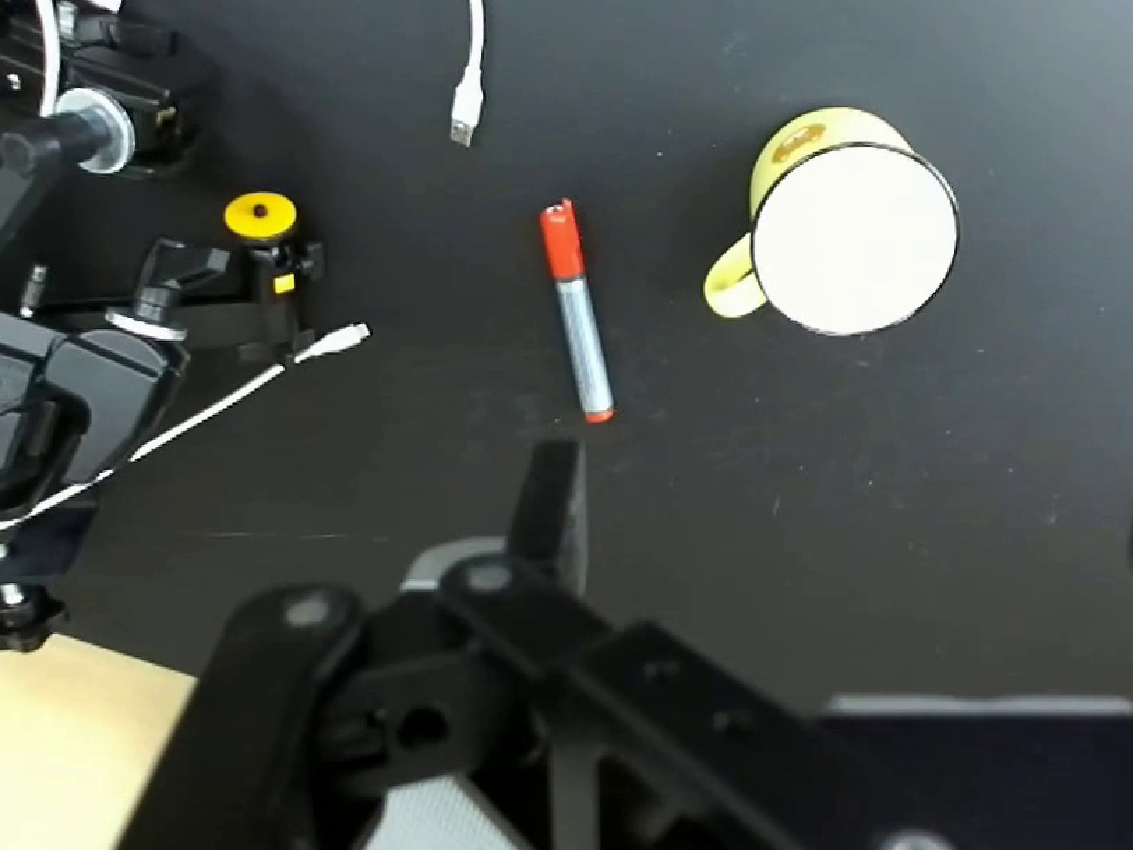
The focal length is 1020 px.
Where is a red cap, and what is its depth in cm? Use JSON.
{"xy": [560, 214], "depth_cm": 54.1}
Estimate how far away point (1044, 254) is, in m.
0.568
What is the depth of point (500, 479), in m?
0.640
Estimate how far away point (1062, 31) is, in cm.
51.1
